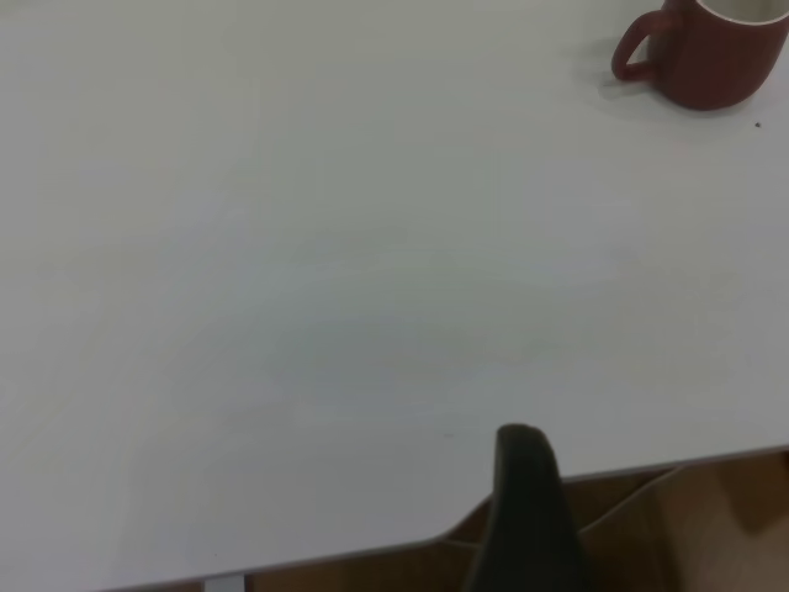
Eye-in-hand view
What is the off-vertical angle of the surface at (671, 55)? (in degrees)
3 deg
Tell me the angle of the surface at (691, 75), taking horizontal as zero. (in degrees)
85 deg
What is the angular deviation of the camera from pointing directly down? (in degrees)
27 deg
